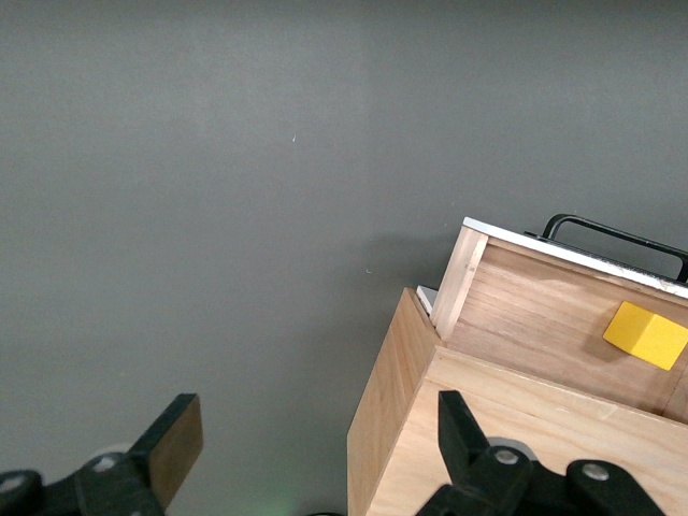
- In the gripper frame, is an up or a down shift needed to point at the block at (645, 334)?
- Down.
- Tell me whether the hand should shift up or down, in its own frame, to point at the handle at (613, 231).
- Up.
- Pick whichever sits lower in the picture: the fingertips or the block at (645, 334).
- The fingertips.
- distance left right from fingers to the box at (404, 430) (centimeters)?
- Right 7 cm.
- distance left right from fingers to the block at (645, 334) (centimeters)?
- Right 31 cm.
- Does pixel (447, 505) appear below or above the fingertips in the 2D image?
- Below.
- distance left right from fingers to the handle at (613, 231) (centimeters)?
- Right 28 cm.
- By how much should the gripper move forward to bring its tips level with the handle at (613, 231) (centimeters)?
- 27 cm.
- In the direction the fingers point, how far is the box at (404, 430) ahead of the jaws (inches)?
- 9 in.
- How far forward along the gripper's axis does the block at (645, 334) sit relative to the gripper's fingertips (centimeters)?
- 26 cm.
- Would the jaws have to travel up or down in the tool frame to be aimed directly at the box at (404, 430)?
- Down.
